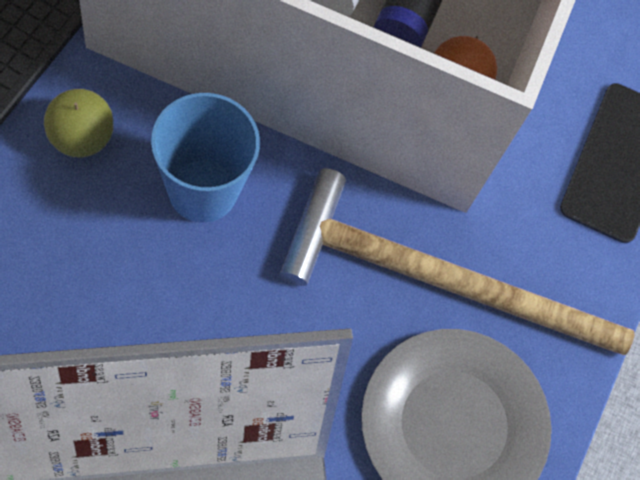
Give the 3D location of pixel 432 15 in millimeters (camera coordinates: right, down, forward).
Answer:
(102, -203, 1056)

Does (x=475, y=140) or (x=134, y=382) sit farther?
(x=475, y=140)

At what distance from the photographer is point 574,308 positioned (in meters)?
1.075

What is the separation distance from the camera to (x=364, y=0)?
1.084 meters

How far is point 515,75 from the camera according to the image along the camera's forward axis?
1107 millimetres

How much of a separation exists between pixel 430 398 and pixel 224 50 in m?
0.359

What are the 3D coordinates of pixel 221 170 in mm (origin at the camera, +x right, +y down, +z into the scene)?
(-93, -65, 1097)

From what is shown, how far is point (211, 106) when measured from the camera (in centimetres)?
102.0

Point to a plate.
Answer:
(455, 411)

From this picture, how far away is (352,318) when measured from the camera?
1066 mm

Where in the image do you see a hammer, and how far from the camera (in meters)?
[432, 270], 1.065 meters

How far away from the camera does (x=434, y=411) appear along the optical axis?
3.413ft

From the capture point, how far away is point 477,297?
3.504 ft

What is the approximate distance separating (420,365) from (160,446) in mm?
250

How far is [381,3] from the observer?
1089mm

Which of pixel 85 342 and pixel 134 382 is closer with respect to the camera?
pixel 134 382

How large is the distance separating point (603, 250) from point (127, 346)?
516 mm

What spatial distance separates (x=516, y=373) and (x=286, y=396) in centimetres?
25.9

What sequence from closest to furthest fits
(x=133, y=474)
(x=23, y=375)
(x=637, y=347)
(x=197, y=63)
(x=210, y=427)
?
(x=23, y=375) < (x=210, y=427) < (x=133, y=474) < (x=197, y=63) < (x=637, y=347)
